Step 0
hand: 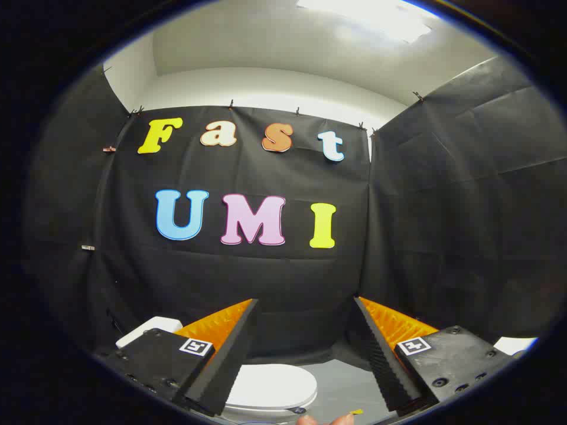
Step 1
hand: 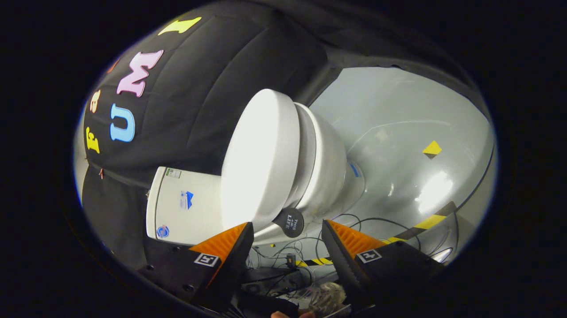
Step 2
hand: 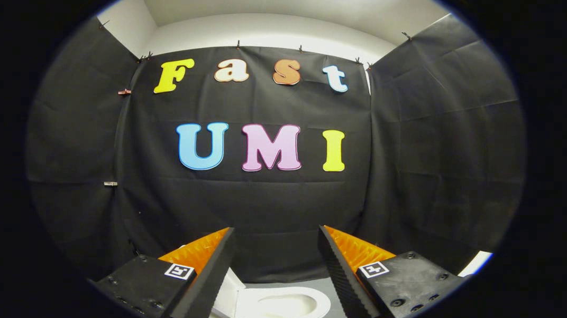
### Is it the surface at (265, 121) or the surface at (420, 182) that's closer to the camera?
The surface at (420, 182)

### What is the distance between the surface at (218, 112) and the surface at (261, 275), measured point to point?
Approx. 1.369 m

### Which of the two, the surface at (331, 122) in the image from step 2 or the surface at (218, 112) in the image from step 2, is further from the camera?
The surface at (331, 122) in the image from step 2

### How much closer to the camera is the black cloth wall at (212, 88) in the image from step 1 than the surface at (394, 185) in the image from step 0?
0.460 m

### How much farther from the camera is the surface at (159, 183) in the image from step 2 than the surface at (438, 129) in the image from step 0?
0.198 m

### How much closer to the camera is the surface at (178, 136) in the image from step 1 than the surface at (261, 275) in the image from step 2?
0.296 m

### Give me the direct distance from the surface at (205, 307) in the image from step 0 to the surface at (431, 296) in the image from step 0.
Approx. 1.187 m

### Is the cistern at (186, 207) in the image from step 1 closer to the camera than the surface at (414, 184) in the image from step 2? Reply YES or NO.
YES

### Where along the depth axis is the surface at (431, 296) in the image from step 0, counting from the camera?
Approx. 0.617 m

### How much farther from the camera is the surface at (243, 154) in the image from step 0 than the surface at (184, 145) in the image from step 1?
0.394 m

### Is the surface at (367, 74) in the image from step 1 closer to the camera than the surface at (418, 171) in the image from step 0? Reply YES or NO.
YES

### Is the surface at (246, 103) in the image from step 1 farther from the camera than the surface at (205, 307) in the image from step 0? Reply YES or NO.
NO

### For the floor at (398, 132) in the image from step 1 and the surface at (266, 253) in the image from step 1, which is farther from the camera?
The surface at (266, 253) in the image from step 1

